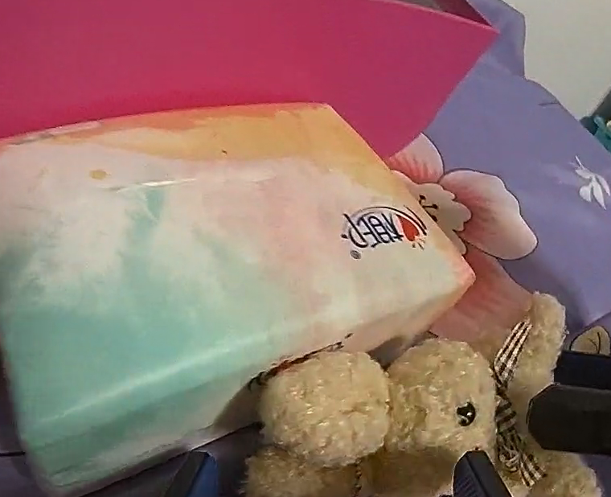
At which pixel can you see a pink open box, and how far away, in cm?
[207,43], 13.3 cm

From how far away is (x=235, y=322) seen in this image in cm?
9.8

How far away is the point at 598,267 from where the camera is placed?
0.27m

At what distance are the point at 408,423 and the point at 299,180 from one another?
6.9cm

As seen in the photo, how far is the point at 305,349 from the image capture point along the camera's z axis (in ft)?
0.35

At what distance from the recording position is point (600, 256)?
0.28m

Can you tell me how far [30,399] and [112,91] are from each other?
0.290 ft

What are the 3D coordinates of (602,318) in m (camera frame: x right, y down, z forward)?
(0.163, 0.034, 0.236)

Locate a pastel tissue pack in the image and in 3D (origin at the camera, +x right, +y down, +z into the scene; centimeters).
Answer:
(207, 268), at (-2.0, 0.4, 10.2)

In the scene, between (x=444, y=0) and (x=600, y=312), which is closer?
(x=444, y=0)

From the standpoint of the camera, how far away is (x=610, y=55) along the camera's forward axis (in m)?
0.65

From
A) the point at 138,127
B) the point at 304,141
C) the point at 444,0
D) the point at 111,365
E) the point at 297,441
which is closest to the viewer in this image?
the point at 111,365

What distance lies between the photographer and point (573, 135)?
1.359ft

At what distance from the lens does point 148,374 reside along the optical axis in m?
0.09

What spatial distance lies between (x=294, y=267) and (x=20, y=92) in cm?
8.6

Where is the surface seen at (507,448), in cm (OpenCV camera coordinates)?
(6.0, 5.8, 12.9)

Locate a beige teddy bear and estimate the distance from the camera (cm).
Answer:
(400,421), 11.5 cm

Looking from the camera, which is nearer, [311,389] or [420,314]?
[311,389]

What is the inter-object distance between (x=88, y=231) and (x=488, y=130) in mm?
308

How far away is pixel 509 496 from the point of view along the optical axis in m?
0.08
